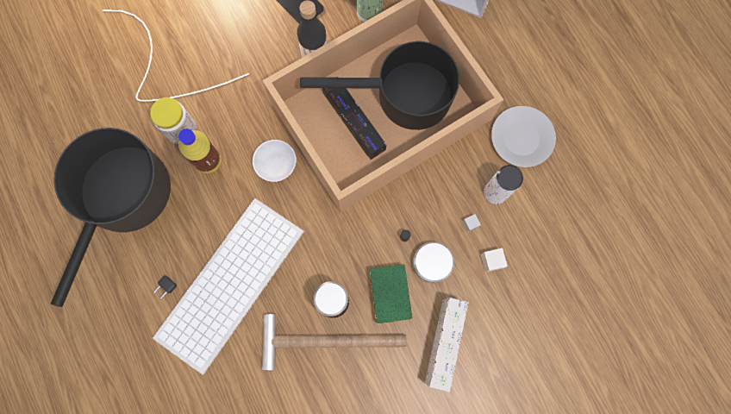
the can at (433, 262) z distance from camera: 1.24 m
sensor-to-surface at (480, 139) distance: 1.34 m
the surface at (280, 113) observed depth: 1.28 m
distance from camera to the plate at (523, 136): 1.34 m
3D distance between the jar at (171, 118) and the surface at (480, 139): 0.67 m
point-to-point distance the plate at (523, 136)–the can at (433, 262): 0.36 m
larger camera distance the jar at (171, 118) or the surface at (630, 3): The surface at (630, 3)
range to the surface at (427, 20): 1.32 m
